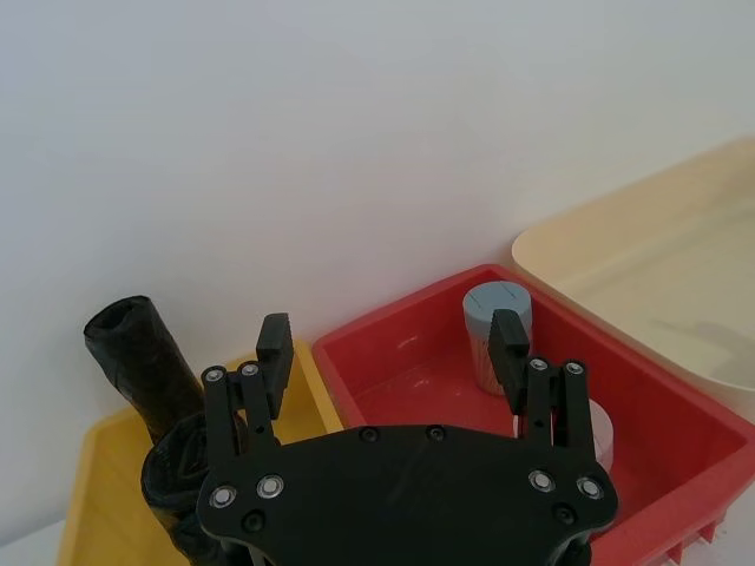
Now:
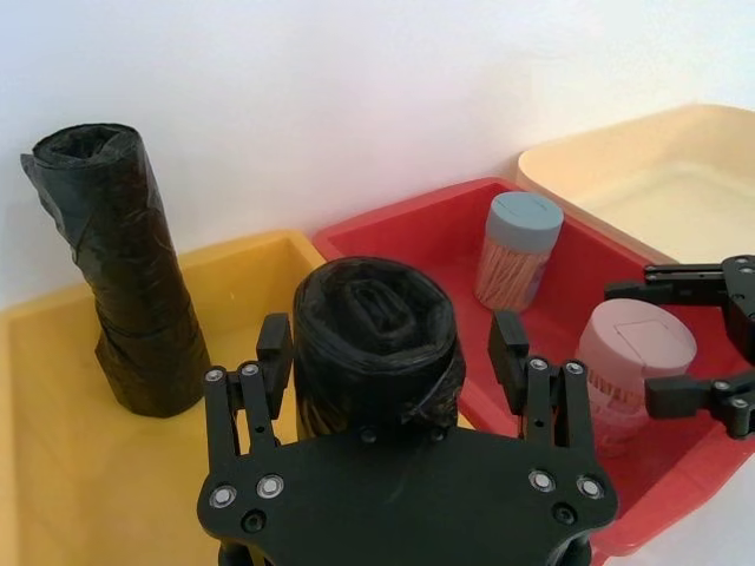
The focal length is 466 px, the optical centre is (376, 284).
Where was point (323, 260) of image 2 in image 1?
[315, 366]
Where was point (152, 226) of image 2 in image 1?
[165, 364]
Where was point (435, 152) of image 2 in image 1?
[422, 254]
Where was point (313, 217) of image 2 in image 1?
[316, 327]
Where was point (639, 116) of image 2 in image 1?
[663, 168]
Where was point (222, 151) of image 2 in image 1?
[226, 293]
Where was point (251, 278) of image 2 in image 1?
hidden
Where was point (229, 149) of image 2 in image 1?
[231, 291]
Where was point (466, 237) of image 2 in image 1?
hidden
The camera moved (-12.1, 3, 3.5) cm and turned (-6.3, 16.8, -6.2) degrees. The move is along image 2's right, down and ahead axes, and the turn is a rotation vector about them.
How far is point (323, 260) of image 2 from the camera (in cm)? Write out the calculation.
Match in image 1: (315, 366)
Lens distortion: small
Corrected for the turn = (315, 366) rotated by (6.3, -16.8, 6.2) degrees = (161, 303)
Disparity in x = 161 - 323 = -162 px
Pixels from centre = 161 - 376 = -215 px
Depth = (focal length * move right - pixels from centre * move ahead) / disparity = (466 * (-12.1) - (-215) * 3.5) / (-162) = (-5638.6 - (-752.5)) / (-162) = -4886.1 / (-162) = 30.2 cm
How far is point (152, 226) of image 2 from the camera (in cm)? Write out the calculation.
Match in image 1: (165, 364)
Lens distortion: small
Corrected for the turn = (165, 364) rotated by (6.3, -16.8, 6.2) degrees = (-34, 287)
Disparity in x = -34 - 152 = -186 px
Pixels from centre = -34 - 376 = -410 px
Depth = (focal length * move right - pixels from centre * move ahead) / disparity = (466 * (-12.1) - (-410) * 3.5) / (-186) = (-5638.6 - (-1435)) / (-186) = -4203.6 / (-186) = 22.6 cm
